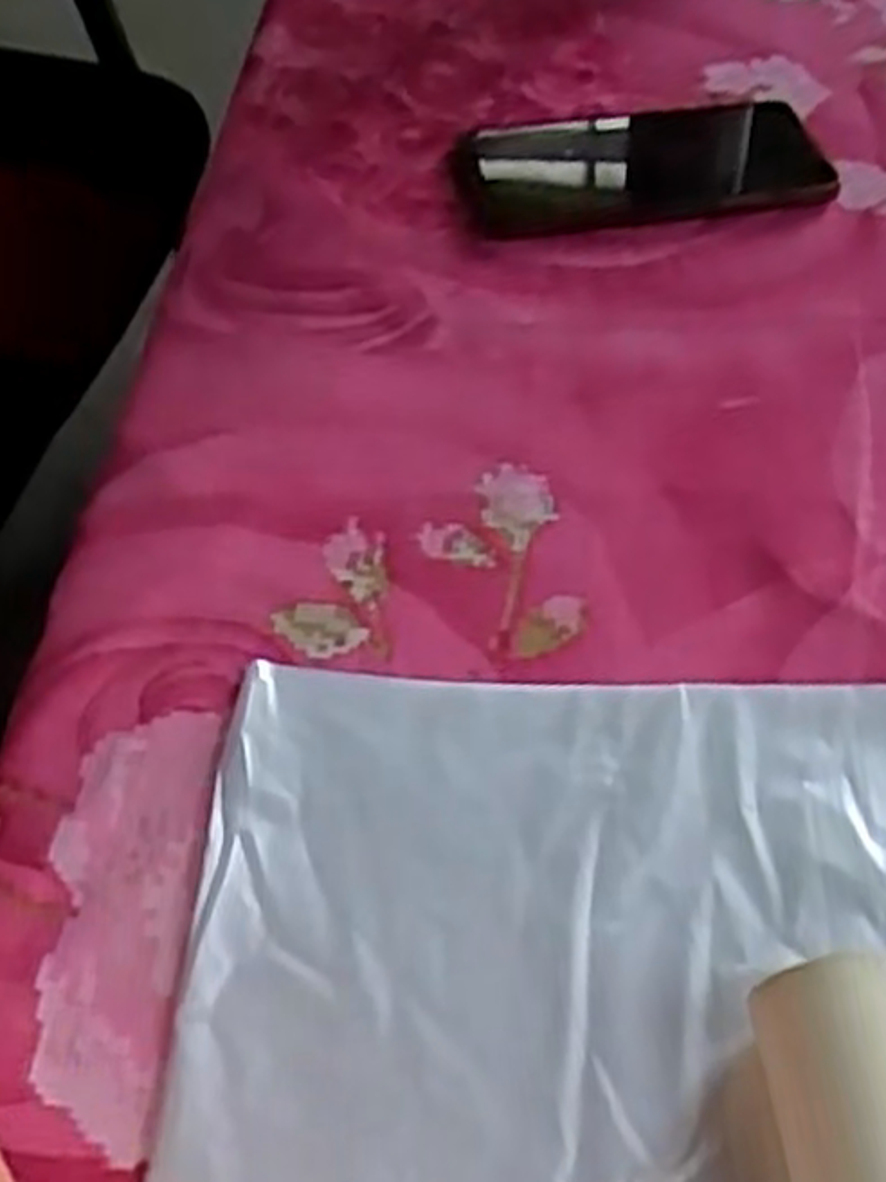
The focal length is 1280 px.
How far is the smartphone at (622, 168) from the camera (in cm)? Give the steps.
Opposite edges: (456, 187), (822, 151)
Physical span across the line of sight ≈ 16.5 cm
Span in pixels = √((822 − 456)² + (187 − 151)²) = 368 px
Distance from the camera = focal length × physical span / span in pixels = 1280 × 16.5 / 368 = 57.4 cm
